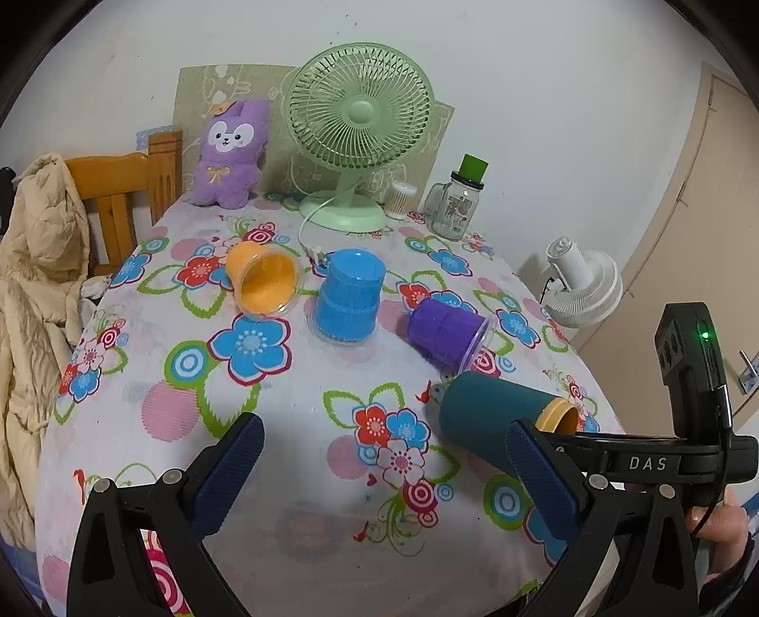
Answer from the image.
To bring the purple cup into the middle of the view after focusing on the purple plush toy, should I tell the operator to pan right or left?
Right
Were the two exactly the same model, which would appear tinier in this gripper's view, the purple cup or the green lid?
The green lid
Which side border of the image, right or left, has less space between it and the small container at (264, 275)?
Left
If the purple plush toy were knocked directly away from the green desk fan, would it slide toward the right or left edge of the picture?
Left
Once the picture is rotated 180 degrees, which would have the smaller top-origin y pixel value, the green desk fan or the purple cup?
The purple cup
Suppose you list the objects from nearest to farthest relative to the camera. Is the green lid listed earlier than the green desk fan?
No
